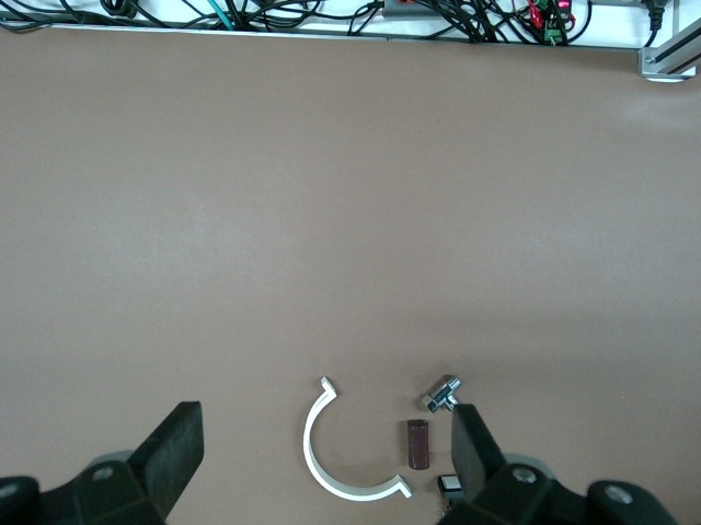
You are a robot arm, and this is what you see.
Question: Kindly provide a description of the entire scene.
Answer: A mostly bare, brownish-grey surface fills the view, with tangled black cables and part of a metal profile along the top edge. Near the bottom lie a white curved piece, a small dark brown block, a shiny metal fitting and a partly hidden dark item. Two black gripper fingers extend into view from the lower corners.

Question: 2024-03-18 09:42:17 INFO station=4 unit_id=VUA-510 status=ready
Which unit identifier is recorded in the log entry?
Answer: VUA-510

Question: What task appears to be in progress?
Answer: Possibly robotic picking of small parts

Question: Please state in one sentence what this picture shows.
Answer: The picture shows a plain brownish surface with a few small objects lying near two black gripper fingers, and a bundle of cables along the far edge.

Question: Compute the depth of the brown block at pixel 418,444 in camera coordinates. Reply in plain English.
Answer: I'd estimate 579 mm.

